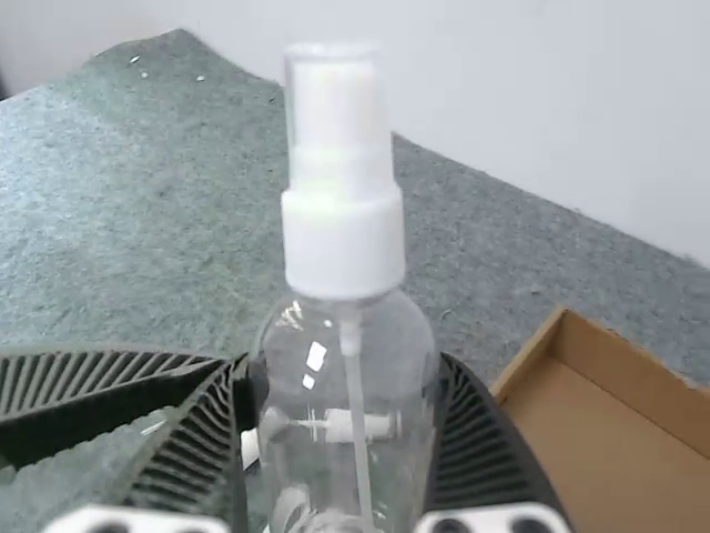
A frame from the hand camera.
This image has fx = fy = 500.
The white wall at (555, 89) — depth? The camera is 429 mm from the white wall at (555, 89).
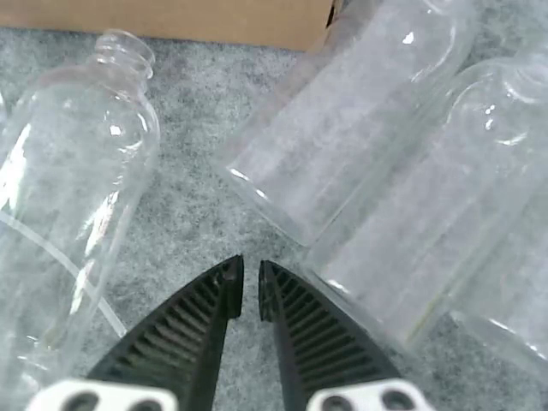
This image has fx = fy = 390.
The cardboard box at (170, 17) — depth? The camera is 135 mm from the cardboard box at (170, 17).
